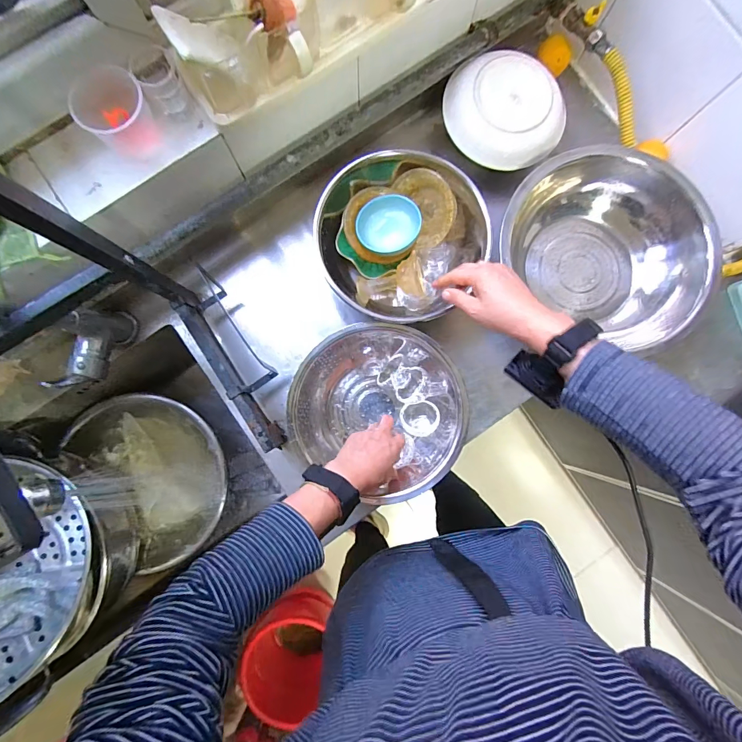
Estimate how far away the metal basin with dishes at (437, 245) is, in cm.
55.5
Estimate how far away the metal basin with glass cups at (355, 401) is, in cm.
54.7
